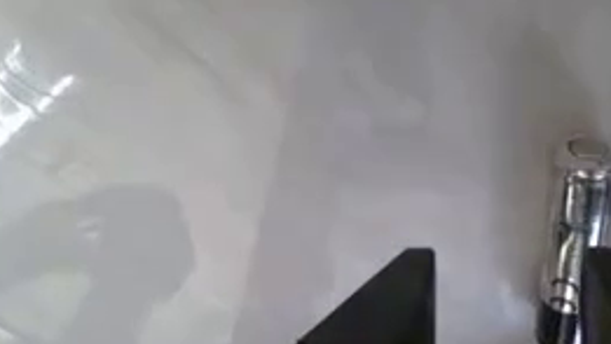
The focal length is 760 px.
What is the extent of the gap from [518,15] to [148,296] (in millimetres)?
90

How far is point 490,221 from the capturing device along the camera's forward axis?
13.3cm

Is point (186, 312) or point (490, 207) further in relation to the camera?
point (186, 312)

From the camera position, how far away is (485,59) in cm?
11.4

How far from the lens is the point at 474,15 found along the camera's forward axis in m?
0.110

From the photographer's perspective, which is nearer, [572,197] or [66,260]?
[572,197]

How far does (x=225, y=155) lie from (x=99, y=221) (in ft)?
0.095

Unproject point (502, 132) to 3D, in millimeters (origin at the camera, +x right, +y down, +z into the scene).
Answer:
(32, -7, 121)

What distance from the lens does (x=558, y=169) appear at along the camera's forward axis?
123mm

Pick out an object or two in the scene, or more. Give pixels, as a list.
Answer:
- batteries (577,246)

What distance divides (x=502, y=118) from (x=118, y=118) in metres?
0.062

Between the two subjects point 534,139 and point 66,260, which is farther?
point 66,260

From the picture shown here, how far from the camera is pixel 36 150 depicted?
0.137 metres

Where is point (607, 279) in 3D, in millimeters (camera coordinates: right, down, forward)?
(37, 13, 88)

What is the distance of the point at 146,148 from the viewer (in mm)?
133

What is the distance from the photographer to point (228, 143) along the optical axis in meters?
0.130

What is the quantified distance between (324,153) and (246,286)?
36mm

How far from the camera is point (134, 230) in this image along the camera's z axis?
0.477 ft
